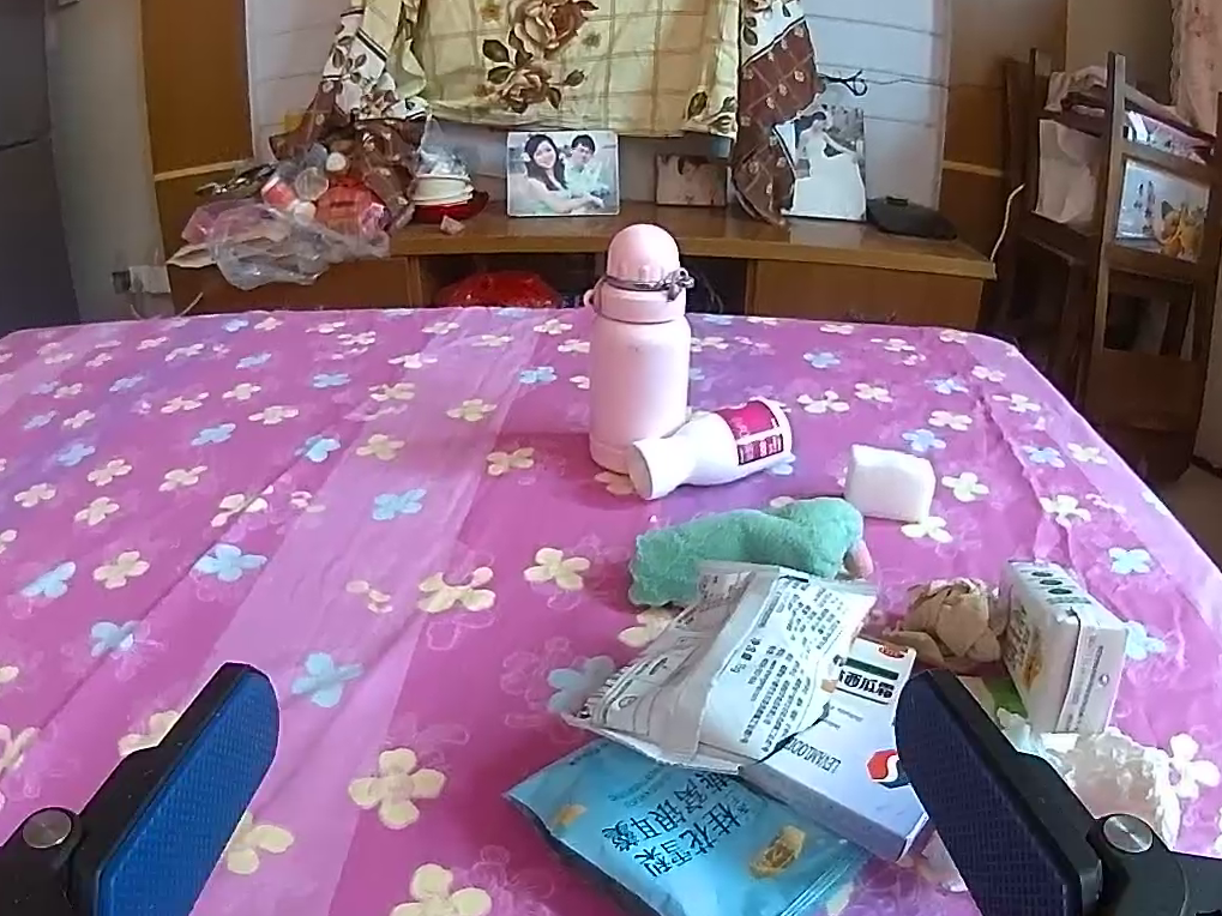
[INFO] lens-to-green towel distance (mm): 371
[INFO] width across the white bottle at pixel (740, 440) (mm): 50
[INFO] the pink flask length estimate (mm): 146
[INFO] deeper object, the blue packet vs the white bottle at pixel (740, 440): white bottle
[INFO] width (the pink flask) (mm): 65
[INFO] measured depth of the pink flask (mm): 472
